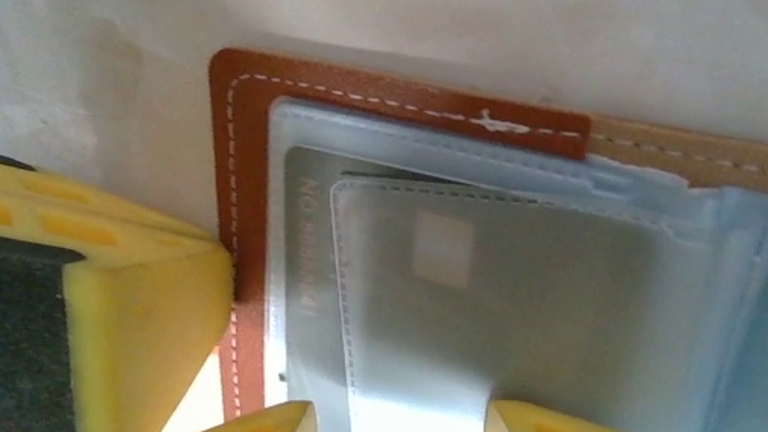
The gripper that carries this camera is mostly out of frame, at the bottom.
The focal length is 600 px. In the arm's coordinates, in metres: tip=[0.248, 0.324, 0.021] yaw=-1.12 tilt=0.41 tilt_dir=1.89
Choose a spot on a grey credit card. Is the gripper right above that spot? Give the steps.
Grey credit card: at (522, 289)
Where the gripper would land: (426, 390)
Error right in the image ~ 0.014 m
Error up in the image ~ 0.023 m
Image right, in the arm's axes = (cos(yaw), sin(yaw)) = (cos(-1.12), sin(-1.12)) = (0.436, -0.900)
Image up, in the arm's axes = (-sin(yaw), cos(yaw)) = (0.900, 0.436)
Move = error right * image right + error up * image up = 0.014 * (0.436, -0.900) + 0.023 * (0.900, 0.436) = (0.027, -0.003) m
Target = tip + move = (0.248, 0.324) + (0.027, -0.003) = (0.275, 0.321) m
Distance to move = sqrt(0.027**2 + (-0.003)**2) = 0.027 m
Lined up (within 0.02 m)? 0.027 >= 0.02, so no
